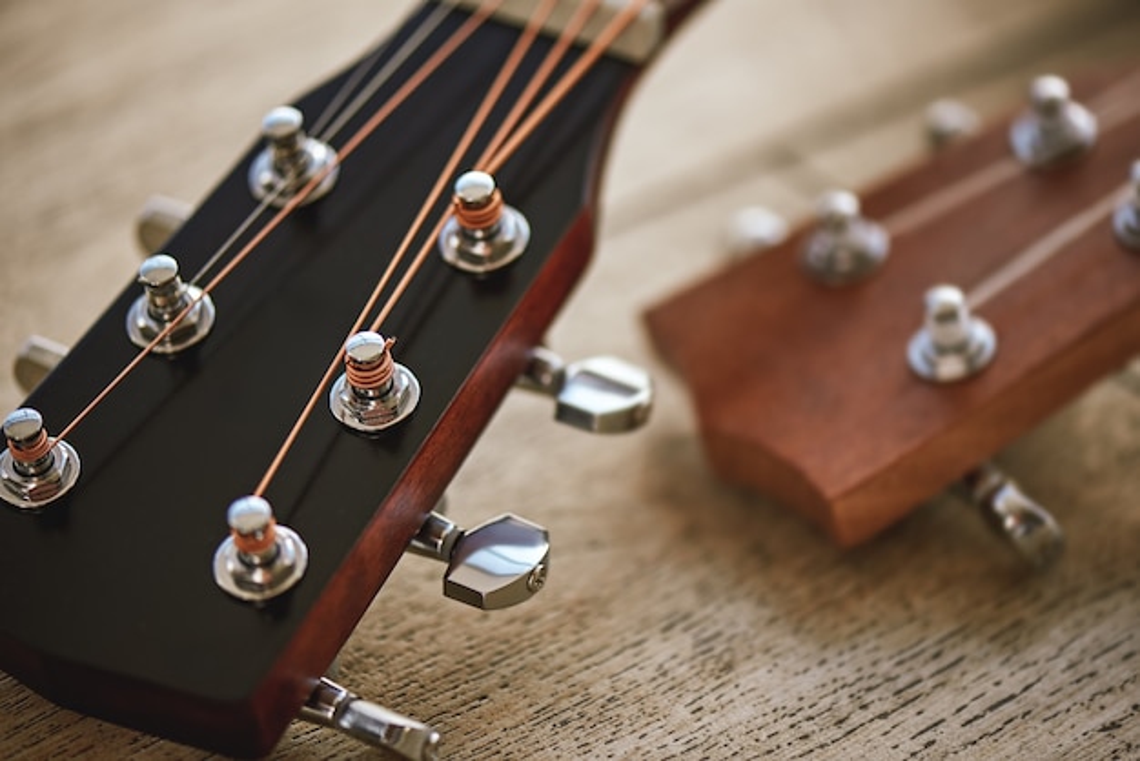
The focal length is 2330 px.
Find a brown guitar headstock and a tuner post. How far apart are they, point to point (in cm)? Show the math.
Brown guitar headstock: at (851, 339), depth ≈ 60.6 cm
Tuner post: at (257, 554), depth ≈ 48.7 cm
Offset across the image ≈ 14.6 cm
Depth offset = 60.6 - 48.7 = 11.9 cm
Total distance = √(offset across the image² + depth offset²) = √(14.6² + 11.9²) = 18.8 cm
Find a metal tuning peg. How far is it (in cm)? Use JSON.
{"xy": [487, 559], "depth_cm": 51.1}
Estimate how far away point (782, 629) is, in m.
0.563
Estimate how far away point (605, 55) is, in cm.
60.9
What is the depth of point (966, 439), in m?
0.576
